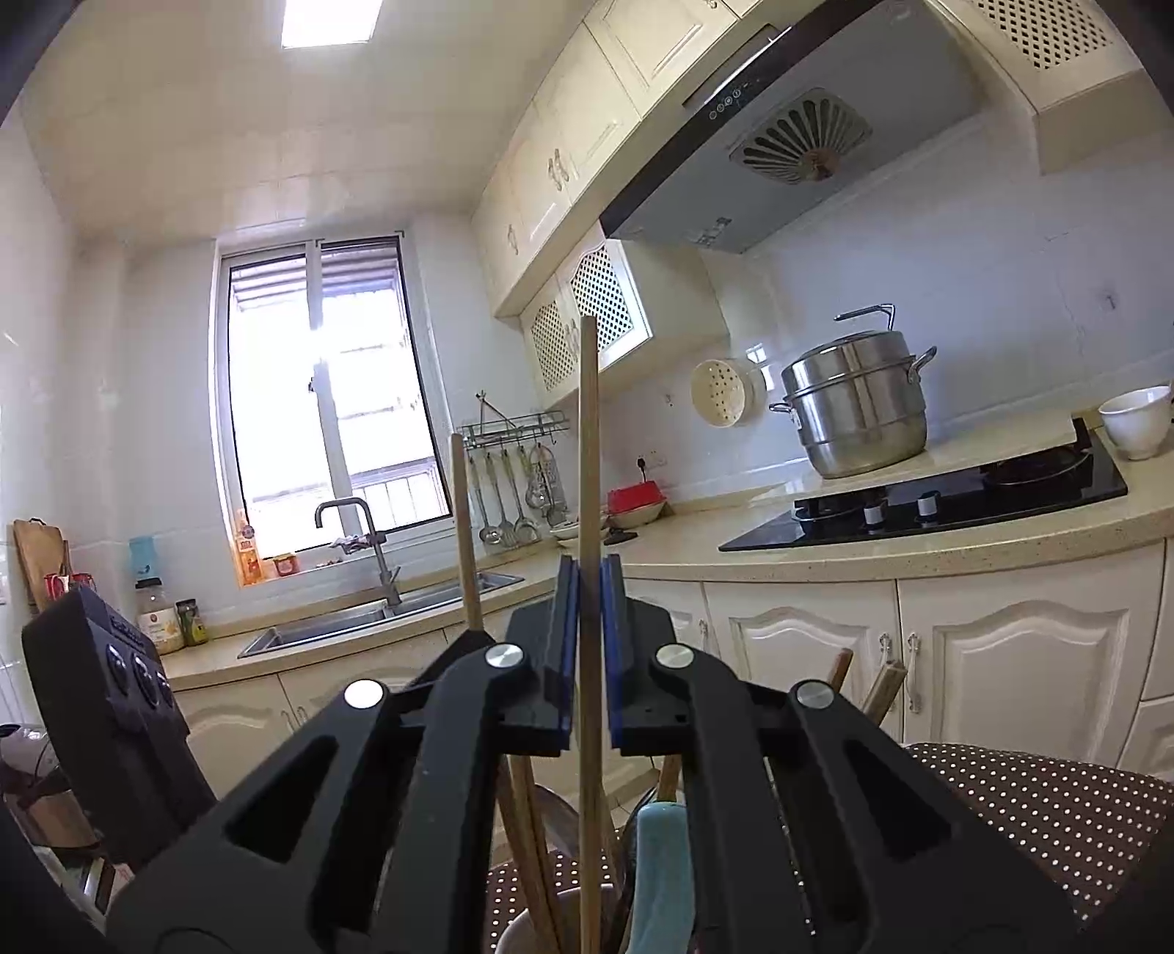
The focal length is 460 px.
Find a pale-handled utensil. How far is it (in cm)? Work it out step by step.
Pixel: (503, 528)
Opposite edges: (485, 460), (509, 546)
Size in the image = √((509 - 485)² + (546 - 460)²) = 89 px
True size ≈ 34.1 cm
Depth = focal length × true size / size in the image = 460 × 34.1 / 89 = 176.2 cm
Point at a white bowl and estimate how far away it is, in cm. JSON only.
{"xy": [633, 518], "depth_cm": 165.1}
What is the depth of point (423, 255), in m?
1.76
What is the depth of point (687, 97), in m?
0.79
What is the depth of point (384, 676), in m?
0.88
